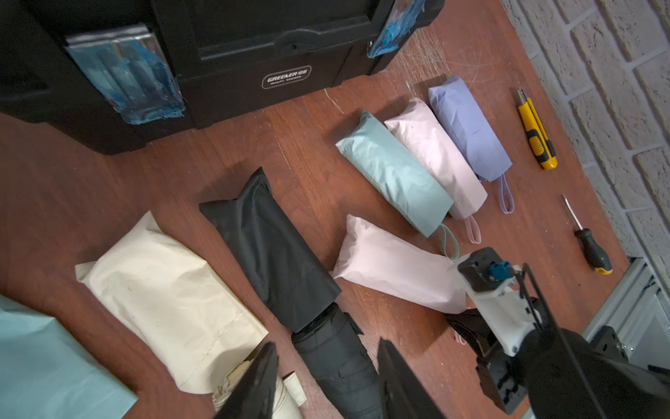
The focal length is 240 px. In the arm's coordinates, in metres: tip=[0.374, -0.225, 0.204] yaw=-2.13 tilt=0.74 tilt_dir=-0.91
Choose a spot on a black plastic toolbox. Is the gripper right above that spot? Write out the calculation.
Black plastic toolbox: at (254, 55)
Where the gripper would land: (283, 301)
Error right in the picture: about -0.041 m
Error up in the picture: about 0.198 m
Picture right, in the arm's axes = (cos(yaw), sin(yaw)) = (cos(-2.13), sin(-2.13)) = (-0.531, -0.848)
Picture up, in the arm's axes = (-sin(yaw), cos(yaw)) = (0.848, -0.531)
Move = error right * picture right + error up * picture up = -0.041 * (-0.531, -0.848) + 0.198 * (0.848, -0.531) = (0.190, -0.070) m
Target = tip + move = (0.374, -0.225) + (0.190, -0.070) = (0.564, -0.295) m
Length of the move = sqrt(0.190^2 + (-0.070)^2) = 0.202 m
Lined up (within 0.02 m)? 0.202 >= 0.02, so no
